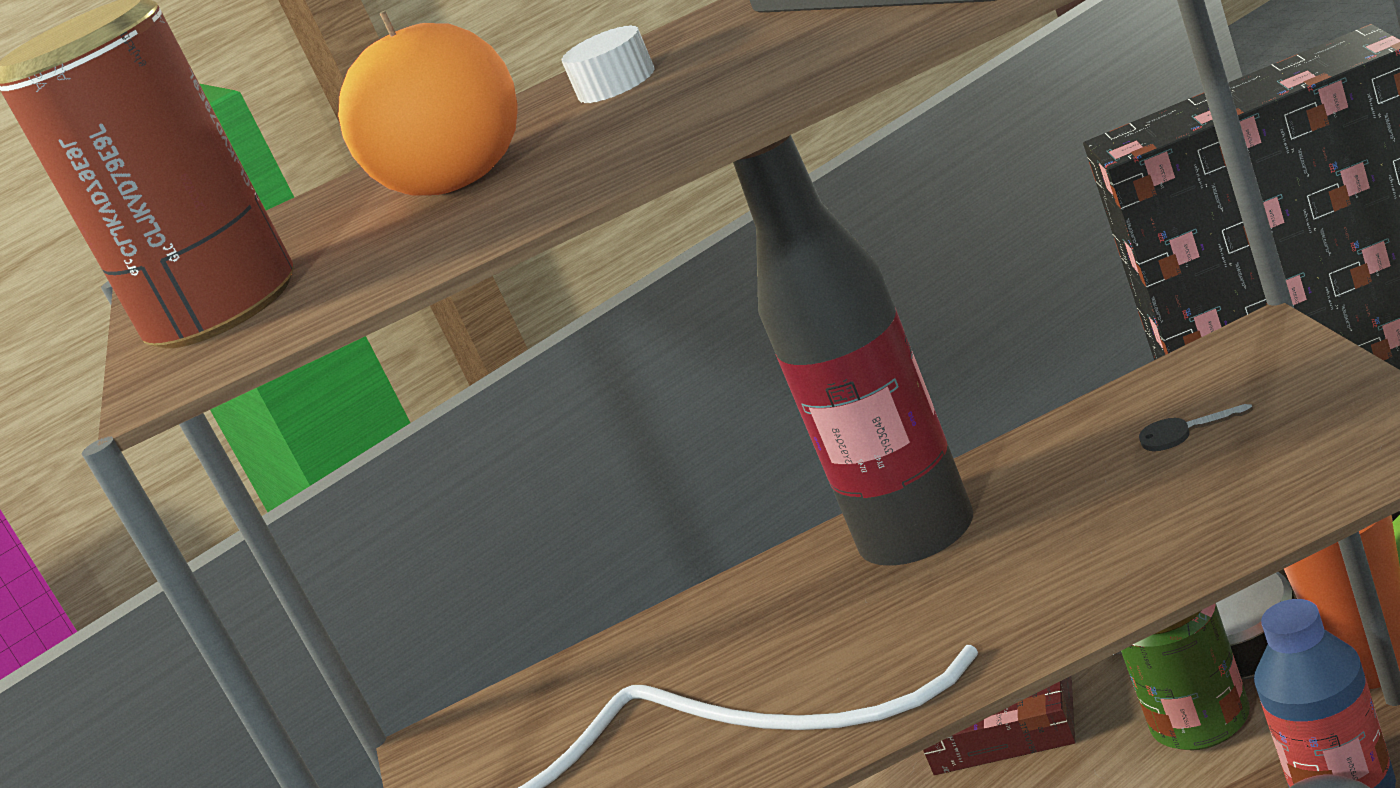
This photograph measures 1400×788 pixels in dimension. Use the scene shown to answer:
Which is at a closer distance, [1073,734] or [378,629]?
[1073,734]

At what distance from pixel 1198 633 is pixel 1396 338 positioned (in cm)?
25.0

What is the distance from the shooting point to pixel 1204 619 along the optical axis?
115.5 cm

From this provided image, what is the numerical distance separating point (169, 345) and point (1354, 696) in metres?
0.645

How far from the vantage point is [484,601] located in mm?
1501

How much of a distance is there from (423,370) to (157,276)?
2948 millimetres

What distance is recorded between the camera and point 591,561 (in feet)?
5.059

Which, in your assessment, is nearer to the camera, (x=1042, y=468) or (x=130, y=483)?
(x=130, y=483)

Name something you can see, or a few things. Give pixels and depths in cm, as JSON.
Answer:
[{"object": "bottle", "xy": [850, 368], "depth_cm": 91.4}]

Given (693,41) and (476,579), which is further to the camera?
(476,579)

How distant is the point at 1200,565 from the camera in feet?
2.848

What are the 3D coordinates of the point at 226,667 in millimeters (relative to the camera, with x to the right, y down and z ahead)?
(-176, 102, 745)

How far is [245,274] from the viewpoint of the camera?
765mm

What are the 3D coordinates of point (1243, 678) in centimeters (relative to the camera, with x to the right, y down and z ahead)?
(33.3, 17.4, 122.5)

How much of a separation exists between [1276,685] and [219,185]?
0.622m

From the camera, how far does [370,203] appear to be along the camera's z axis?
84.7 cm

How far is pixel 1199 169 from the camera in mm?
1195

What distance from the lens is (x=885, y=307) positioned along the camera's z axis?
3.016 feet
